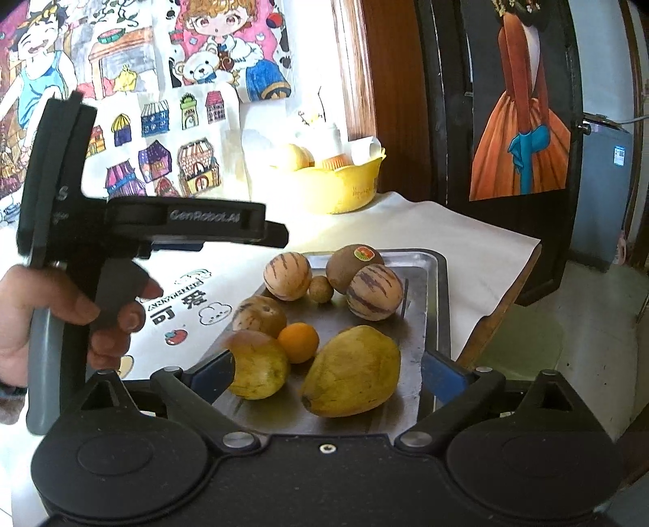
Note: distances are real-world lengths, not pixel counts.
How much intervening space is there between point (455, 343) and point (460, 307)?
5.0 cm

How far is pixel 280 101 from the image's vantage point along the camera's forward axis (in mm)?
544

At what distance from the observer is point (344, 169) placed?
17.95 inches

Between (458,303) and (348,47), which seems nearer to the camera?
(458,303)

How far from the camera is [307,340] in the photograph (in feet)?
0.779

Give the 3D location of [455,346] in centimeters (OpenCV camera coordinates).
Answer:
(10.9, 5.7, 23.9)

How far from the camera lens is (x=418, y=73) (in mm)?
573

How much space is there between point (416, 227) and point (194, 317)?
347mm

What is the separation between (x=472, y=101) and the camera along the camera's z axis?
64.7cm

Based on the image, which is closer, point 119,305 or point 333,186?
point 119,305

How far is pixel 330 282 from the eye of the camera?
0.310 meters

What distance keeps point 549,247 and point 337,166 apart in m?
1.089

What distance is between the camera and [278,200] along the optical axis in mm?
623

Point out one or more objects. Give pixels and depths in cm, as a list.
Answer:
- metal tray [435,300]: 26.8 cm
- big yellow pear-shaped fruit [352,372]: 17.3 cm

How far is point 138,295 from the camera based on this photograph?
16.3 centimetres

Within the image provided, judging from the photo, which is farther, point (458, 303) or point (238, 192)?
point (238, 192)

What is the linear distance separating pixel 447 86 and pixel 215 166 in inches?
23.28

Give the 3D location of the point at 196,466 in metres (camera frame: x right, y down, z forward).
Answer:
(-0.024, 0.034, 0.044)
